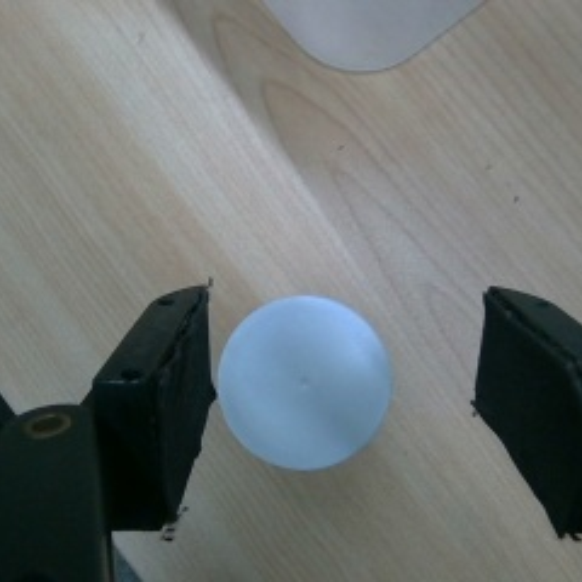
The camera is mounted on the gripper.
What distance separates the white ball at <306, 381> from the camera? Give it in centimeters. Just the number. 12.1
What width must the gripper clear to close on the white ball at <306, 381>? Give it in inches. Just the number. 1.6
